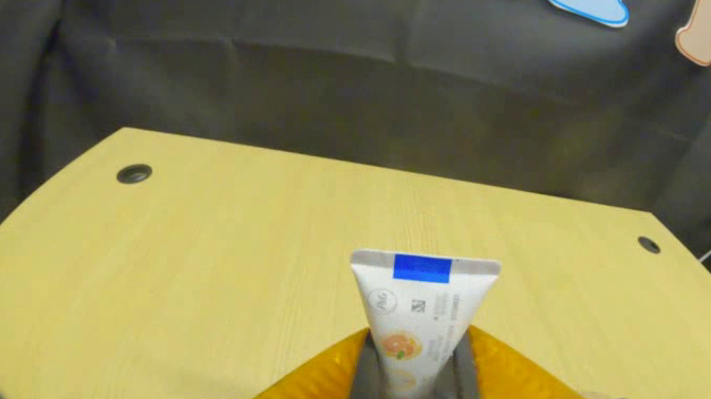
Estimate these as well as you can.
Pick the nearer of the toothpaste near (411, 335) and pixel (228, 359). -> The toothpaste near (411, 335).
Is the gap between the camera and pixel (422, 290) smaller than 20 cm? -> Yep.
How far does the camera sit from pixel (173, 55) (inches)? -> Roughly 20.5 in.
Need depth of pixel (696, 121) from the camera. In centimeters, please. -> Roughly 40.7 cm.
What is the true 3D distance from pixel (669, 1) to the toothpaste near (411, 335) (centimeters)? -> Roughly 72.5 cm.
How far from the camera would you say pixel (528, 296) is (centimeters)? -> Roughly 34.0 cm.
